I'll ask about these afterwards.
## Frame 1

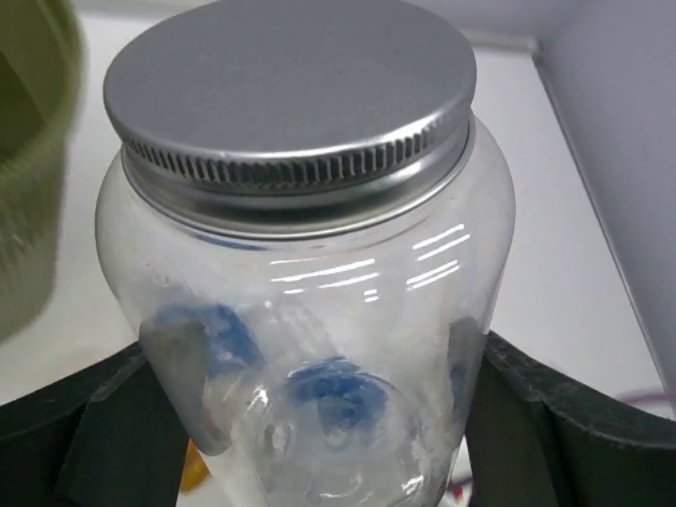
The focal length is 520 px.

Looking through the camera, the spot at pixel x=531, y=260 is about 707 mm away.
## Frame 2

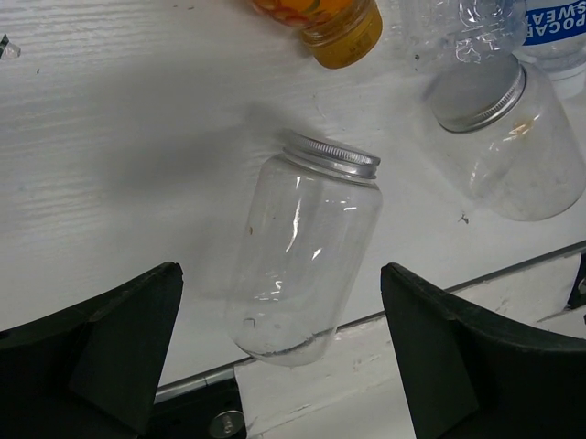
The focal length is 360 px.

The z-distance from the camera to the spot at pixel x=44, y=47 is 161 mm.
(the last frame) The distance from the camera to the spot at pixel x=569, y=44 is 220 mm.
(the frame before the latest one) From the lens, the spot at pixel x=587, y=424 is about 71 mm away.
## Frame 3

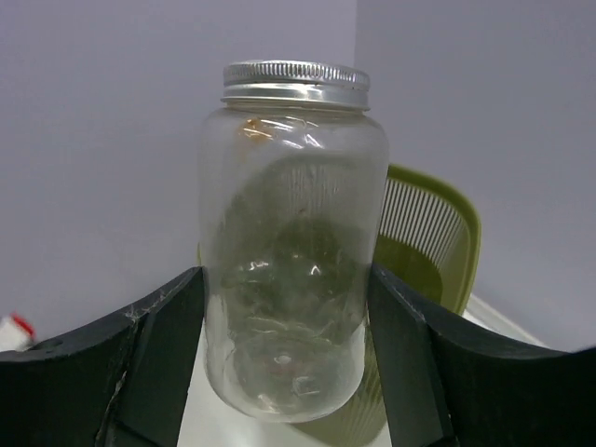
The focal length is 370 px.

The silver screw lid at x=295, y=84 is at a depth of 109 mm.
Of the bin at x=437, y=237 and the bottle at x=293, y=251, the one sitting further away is the bin.
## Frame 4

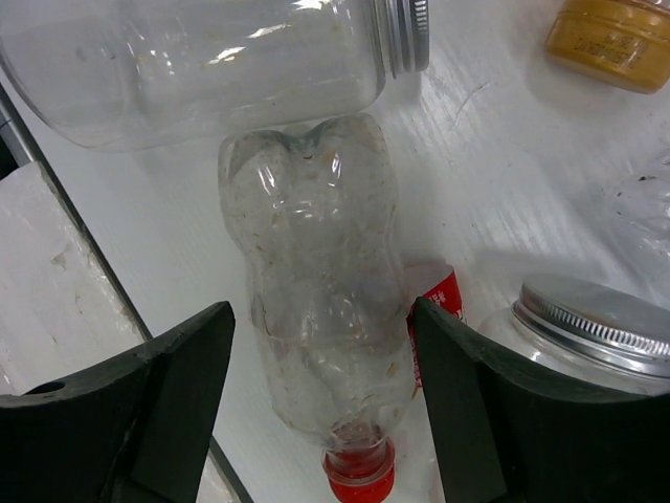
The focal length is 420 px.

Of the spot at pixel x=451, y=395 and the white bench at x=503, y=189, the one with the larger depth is the white bench at x=503, y=189.
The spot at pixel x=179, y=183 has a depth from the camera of 192 mm.
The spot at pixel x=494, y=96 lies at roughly 161 mm from the camera.
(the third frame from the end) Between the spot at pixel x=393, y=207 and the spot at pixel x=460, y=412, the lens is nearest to the spot at pixel x=460, y=412.
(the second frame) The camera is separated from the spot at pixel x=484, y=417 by 69 mm.
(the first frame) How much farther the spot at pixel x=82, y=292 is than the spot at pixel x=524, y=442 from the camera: 369 mm.
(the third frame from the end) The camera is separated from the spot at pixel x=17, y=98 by 165 mm.
